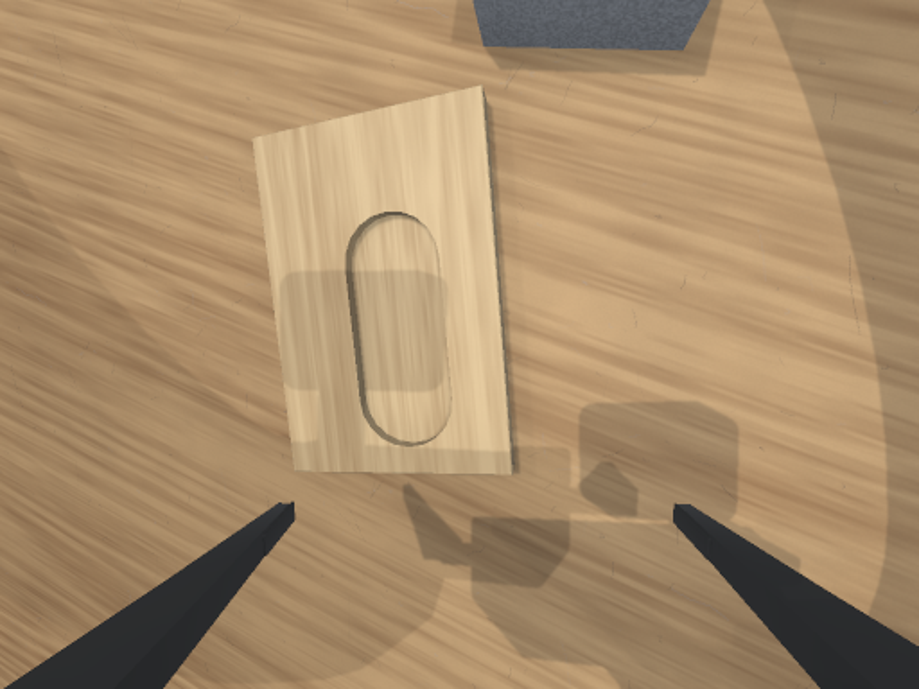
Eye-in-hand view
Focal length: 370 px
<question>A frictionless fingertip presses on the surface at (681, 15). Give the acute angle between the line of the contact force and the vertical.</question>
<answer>approx. 90°</answer>
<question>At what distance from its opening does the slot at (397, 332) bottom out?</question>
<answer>approx. 0.5 cm</answer>
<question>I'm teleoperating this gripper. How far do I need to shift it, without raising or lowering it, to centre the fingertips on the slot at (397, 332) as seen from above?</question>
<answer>approx. 6.4 cm</answer>
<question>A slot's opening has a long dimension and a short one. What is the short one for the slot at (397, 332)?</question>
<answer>approx. 4.1 cm</answer>
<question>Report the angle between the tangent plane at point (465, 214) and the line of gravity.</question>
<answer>approx. 90°</answer>
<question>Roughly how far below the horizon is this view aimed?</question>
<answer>approx. 76°</answer>
